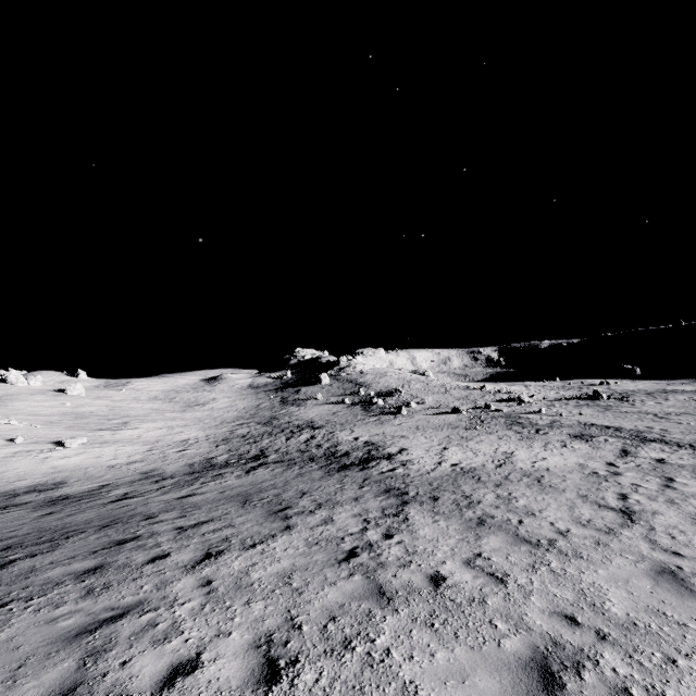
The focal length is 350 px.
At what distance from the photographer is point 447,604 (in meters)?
5.38

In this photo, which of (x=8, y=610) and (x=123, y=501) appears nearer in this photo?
(x=8, y=610)

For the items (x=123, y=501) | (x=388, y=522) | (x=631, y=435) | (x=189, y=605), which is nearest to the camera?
(x=189, y=605)

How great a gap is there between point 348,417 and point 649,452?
33.3 meters

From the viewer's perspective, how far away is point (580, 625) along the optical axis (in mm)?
4789

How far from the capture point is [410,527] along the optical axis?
898cm

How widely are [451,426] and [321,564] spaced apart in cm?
2872

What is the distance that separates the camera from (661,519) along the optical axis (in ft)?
29.9

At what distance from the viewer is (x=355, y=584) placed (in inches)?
238

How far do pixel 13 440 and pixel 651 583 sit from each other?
130 ft

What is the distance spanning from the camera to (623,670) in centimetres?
396

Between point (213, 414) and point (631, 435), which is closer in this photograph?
point (631, 435)

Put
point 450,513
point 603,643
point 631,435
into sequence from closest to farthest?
point 603,643
point 450,513
point 631,435

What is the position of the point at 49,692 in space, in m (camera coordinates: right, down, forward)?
(-3.21, 3.70, 3.74)

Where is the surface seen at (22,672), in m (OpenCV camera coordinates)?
(-3.80, 3.79, 4.06)

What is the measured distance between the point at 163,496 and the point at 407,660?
1364 centimetres

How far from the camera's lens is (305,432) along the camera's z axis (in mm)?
36656

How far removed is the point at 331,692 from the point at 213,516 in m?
8.19

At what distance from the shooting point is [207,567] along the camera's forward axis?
689 cm

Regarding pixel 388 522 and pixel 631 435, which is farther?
pixel 631 435

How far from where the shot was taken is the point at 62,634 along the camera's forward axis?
480 cm

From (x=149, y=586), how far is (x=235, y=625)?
2306 millimetres

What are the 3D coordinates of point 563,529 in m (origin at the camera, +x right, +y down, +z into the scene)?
(5.31, 4.46, 8.56)
